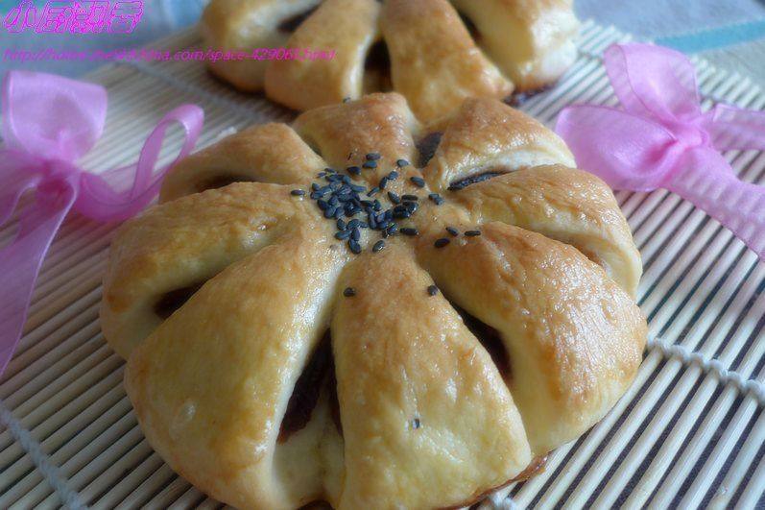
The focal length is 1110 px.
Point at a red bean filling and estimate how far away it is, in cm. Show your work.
Position in the image: (308, 389)
Edges: (283, 442), (330, 334)
Span in the image = sqrt((330 - 283)**2 + (442 - 334)**2) = 118 px
Physical span ~ 2.1 cm
Distance = focal length * physical span / span in the image = 1110 * 2.1 / 118 = 19.8 cm
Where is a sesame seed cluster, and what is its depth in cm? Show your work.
Position in the image: (367, 204)
Edges: (292, 190), (478, 230)
Span in the image = sqrt((478 - 292)**2 + (230 - 190)**2) = 190 px
Physical span ~ 3.7 cm
Distance = focal length * physical span / span in the image = 1110 * 3.7 / 190 = 21.6 cm
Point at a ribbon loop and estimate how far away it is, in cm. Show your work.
Position in the image: (142, 173)
Edges: (88, 216), (203, 112)
Span in the image = sqrt((203 - 88)**2 + (216 - 112)**2) = 155 px
Physical span ~ 3.7 cm
Distance = focal length * physical span / span in the image = 1110 * 3.7 / 155 = 26.5 cm
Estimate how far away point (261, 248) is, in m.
0.21
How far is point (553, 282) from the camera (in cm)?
20.4
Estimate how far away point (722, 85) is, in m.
0.32
